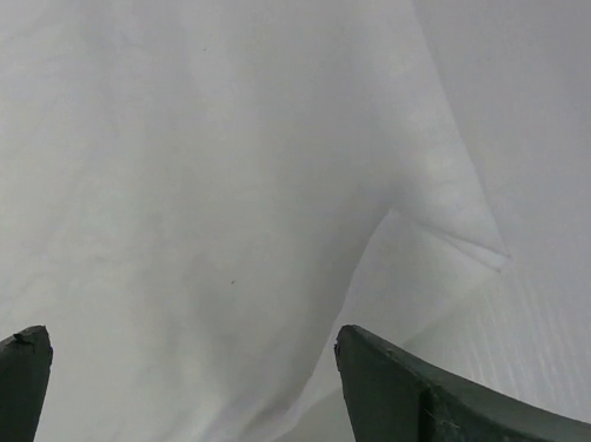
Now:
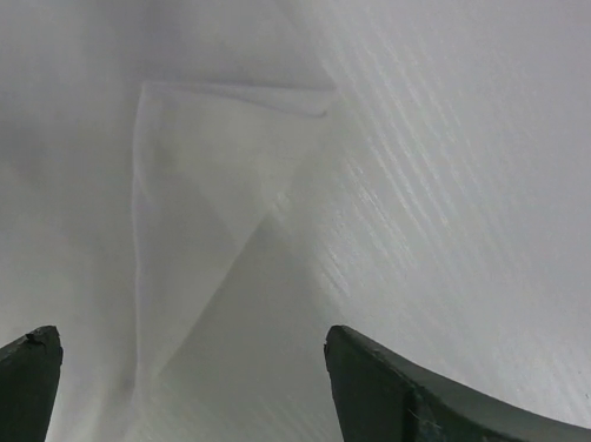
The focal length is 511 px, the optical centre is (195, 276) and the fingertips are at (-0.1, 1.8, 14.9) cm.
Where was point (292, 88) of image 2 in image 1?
[482, 247]
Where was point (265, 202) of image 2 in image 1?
[442, 310]
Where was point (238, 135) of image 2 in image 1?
[438, 261]
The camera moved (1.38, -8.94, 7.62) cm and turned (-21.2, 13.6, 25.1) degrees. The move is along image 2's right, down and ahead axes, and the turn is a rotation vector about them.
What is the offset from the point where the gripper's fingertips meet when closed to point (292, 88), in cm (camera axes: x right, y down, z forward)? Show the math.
Match in image 1: (482, 247)
Lens distortion: small
Without the rotation = (482, 247) rotated by (21.2, -13.6, -25.1) degrees = (286, -41)
Shift in y = -41 - 88 = -129 px
Pixels from centre = -41 - 276 = -317 px
Depth = (focal length × move down - pixels from centre × move ahead) / shift = (511 × (-8.94) - (-317) × 7.62) / (-129) = (-4568.34 - (-2415.54)) / (-129) = -2152.8 / (-129) = 16.7 cm
Right of the camera = (x - centre x) × depth / focal length = (292 - 195) × 16.7 / 511 = 3.2 cm
Down from the camera = (y - centre y) × depth / focal length = (88 - 276) × 16.7 / 511 = -6.1 cm
Offset = (right, down, depth) - fingertips = (3.2, -6.1, 16.7) - (-0.1, 1.8, 14.9) = (3.3, -7.9, 1.8) cm
Would closing now pinch that exact spot? no
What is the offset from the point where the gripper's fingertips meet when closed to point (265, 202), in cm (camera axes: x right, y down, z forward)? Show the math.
Match in image 1: (442, 310)
Lens distortion: small
Without the rotation = (442, 310) rotated by (21.2, -13.6, -25.1) degrees = (271, 42)
Shift in y = 42 - 202 = -160 px
Pixels from centre = 42 - 276 = -234 px
Depth = (focal length × move down - pixels from centre × move ahead) / shift = (511 × (-8.94) - (-234) × 7.62) / (-160) = (-4568.34 - (-1783.08)) / (-160) = -2785.26 / (-160) = 17.4 cm
Right of the camera = (x - centre x) × depth / focal length = (265 - 195) × 17.4 / 511 = 2.4 cm
Down from the camera = (y - centre y) × depth / focal length = (202 - 276) × 17.4 / 511 = -2.5 cm
Offset = (right, down, depth) - fingertips = (2.4, -2.5, 17.4) - (-0.1, 1.8, 14.9) = (2.5, -4.3, 2.5) cm
Would closing now pinch that exact spot? no
